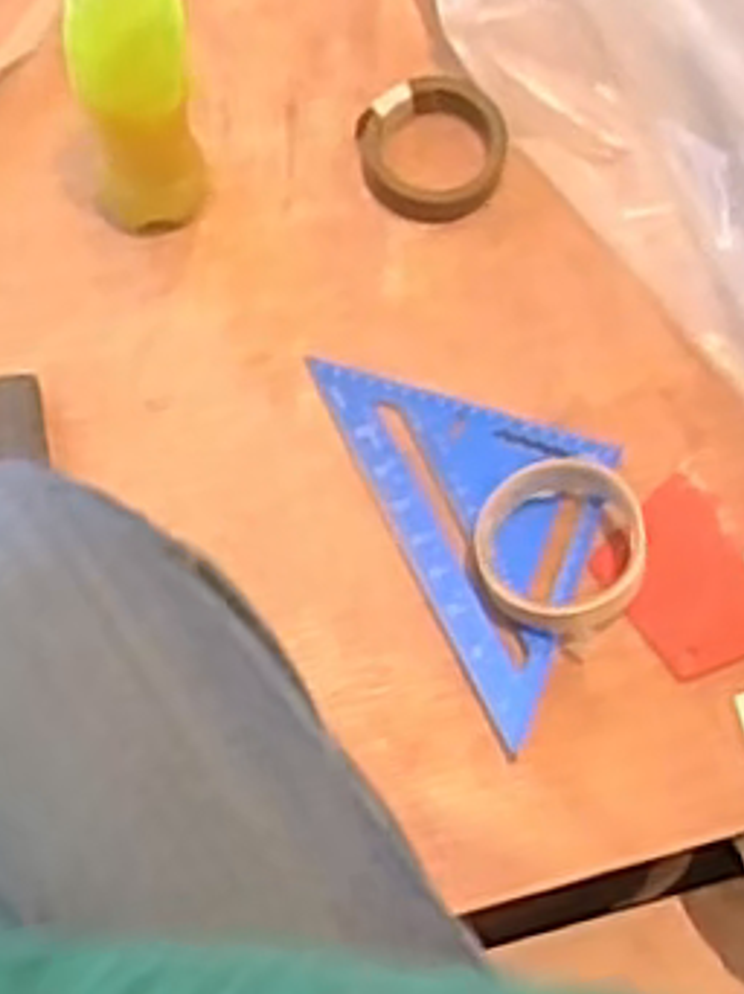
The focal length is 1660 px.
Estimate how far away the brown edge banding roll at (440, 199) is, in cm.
94.4
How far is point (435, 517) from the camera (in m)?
0.890
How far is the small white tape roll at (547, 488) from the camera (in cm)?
88.6
